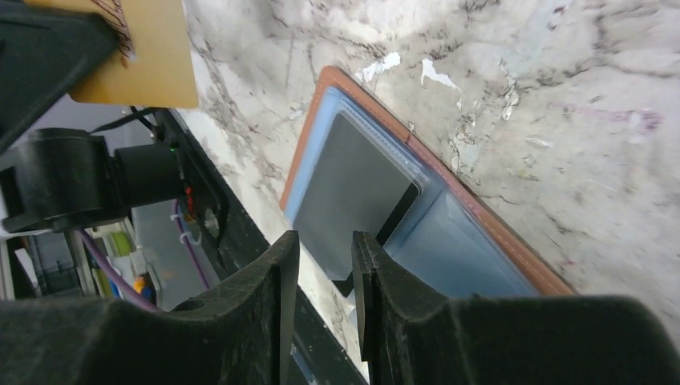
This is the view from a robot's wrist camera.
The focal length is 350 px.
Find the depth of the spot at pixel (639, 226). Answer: 0.095 m
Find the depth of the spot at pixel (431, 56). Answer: 0.131 m
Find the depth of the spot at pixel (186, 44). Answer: 0.140 m
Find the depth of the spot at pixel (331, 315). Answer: 0.228 m
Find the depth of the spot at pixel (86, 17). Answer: 0.124 m
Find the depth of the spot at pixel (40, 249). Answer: 1.949 m
